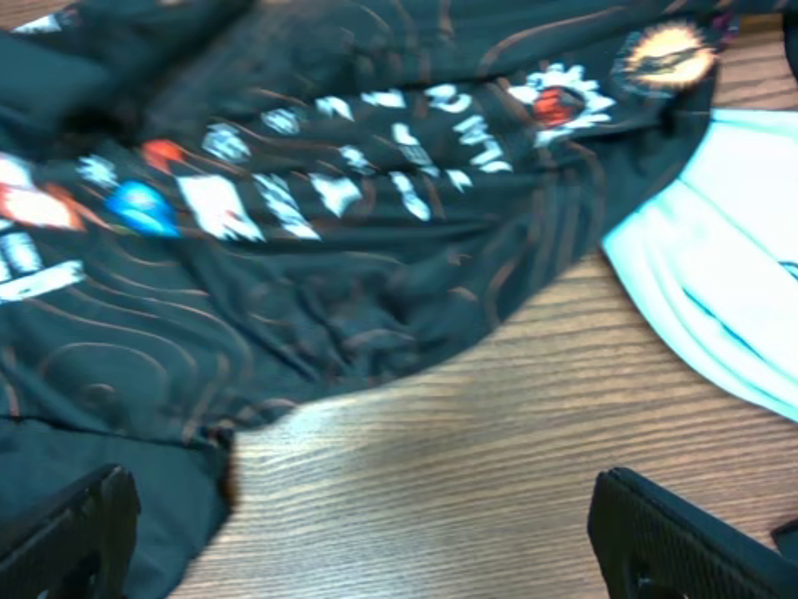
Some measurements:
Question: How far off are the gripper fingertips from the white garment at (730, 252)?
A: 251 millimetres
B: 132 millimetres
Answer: A: 251 millimetres

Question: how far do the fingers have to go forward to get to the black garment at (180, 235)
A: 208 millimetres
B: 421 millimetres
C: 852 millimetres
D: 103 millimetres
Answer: A: 208 millimetres

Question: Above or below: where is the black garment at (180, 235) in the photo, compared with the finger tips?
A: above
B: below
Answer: A: above

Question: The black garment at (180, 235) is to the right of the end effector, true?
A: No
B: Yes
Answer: A: No

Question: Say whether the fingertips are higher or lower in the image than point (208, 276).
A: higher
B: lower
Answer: B: lower

